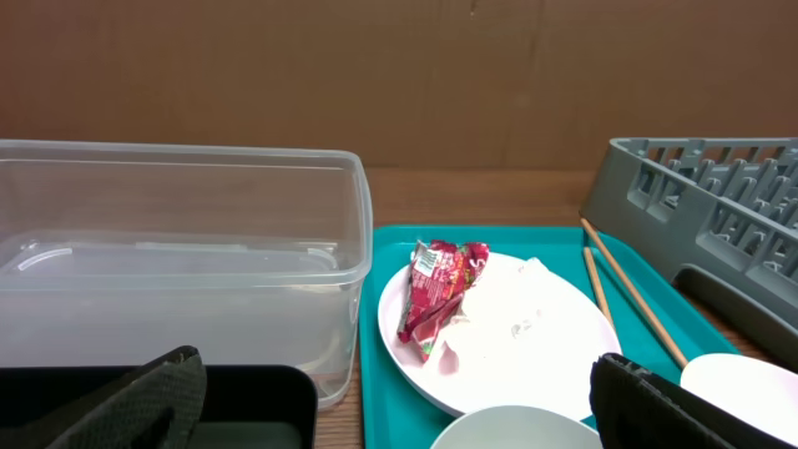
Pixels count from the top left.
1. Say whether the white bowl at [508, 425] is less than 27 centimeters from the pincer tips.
Yep.
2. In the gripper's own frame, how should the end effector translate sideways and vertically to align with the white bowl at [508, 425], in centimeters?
Right by 5.9 centimeters, then down by 11.9 centimeters.
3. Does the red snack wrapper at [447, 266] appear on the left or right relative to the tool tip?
Right.
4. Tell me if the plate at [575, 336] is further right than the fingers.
Yep.
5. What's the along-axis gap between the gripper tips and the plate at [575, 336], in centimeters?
Around 18.6 centimeters.
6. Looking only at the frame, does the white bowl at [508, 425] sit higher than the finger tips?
Nope.
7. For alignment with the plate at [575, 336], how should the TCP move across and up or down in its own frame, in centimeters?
Right by 14.4 centimeters, then down by 15.4 centimeters.
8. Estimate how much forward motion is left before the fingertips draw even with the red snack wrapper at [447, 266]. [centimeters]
Around 23.3 centimeters.
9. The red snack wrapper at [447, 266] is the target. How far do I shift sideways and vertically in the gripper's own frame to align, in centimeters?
Right by 4.1 centimeters, then down by 11.6 centimeters.
